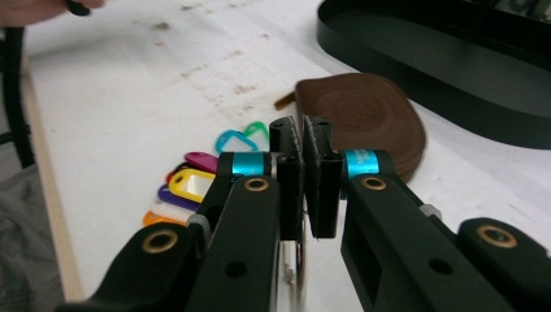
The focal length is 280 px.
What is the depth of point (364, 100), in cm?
21.6
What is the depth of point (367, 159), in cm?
8.4
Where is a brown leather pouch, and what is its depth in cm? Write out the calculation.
Pixel: (359, 100)
Edges: (296, 85), (425, 143)
Size in pixels = sqrt((425 - 296)**2 + (143 - 85)**2) = 141 px
Real size ~ 10.8 cm
Distance = focal length * real size / size in pixels = 280 * 10.8 / 141 = 21.4 cm
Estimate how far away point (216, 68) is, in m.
0.313
